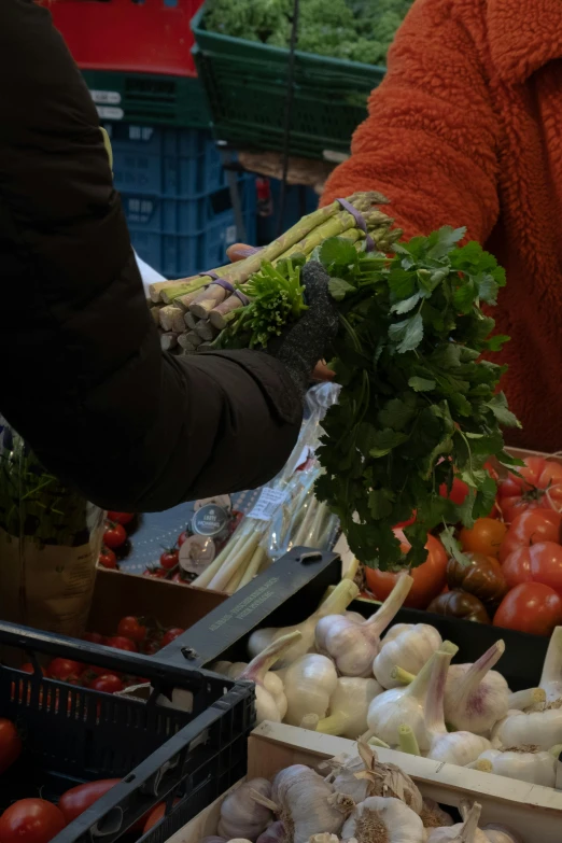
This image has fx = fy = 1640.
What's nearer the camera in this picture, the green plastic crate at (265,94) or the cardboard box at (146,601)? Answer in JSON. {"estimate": "cardboard box"}
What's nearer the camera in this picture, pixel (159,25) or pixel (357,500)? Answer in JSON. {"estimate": "pixel (357,500)"}
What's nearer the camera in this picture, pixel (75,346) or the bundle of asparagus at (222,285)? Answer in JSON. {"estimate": "pixel (75,346)"}
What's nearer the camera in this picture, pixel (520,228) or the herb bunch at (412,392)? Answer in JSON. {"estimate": "herb bunch at (412,392)"}
